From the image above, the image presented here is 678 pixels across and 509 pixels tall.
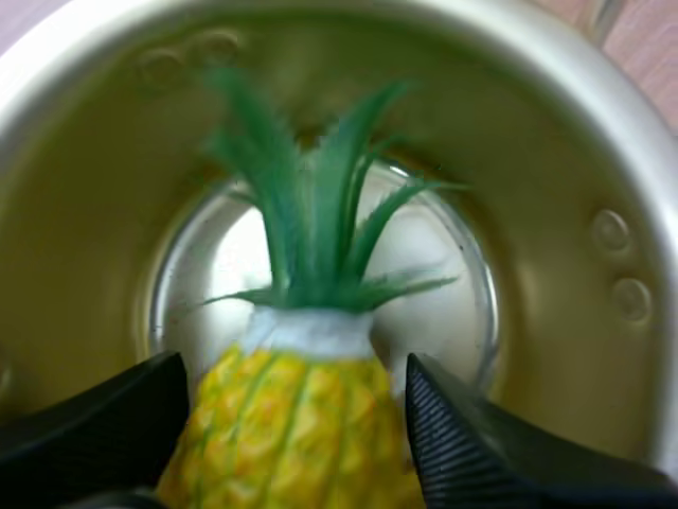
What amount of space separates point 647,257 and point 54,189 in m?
0.13

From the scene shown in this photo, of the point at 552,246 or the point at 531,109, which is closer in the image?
the point at 531,109

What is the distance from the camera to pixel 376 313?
0.14m

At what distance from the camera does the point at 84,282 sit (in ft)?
0.38

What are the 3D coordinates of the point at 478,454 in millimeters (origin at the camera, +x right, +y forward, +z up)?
(23, 68, -32)

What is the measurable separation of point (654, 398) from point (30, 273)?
0.14 metres

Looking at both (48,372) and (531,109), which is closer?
(531,109)

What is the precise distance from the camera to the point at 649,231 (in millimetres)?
75

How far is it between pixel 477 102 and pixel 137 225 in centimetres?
10.3

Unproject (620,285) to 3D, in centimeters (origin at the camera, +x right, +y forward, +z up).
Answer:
(6.0, 8.8, -0.6)

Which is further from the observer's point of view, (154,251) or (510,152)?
(154,251)

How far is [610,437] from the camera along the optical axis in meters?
0.09

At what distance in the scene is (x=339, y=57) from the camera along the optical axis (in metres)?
0.10

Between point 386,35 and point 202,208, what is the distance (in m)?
0.08

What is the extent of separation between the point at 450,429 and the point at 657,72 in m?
0.15

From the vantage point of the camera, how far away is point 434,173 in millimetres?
133

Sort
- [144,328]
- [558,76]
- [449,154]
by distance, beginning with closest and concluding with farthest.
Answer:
[558,76], [449,154], [144,328]

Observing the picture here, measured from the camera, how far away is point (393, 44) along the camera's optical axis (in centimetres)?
9.0

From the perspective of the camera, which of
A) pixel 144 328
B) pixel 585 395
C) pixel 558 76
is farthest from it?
pixel 144 328

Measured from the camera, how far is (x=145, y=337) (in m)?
0.14

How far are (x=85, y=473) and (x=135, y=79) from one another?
3.25 inches

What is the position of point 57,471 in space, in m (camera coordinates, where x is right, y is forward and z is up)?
(-0.048, 0.069, -0.036)

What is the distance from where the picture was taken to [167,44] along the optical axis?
8.8 cm
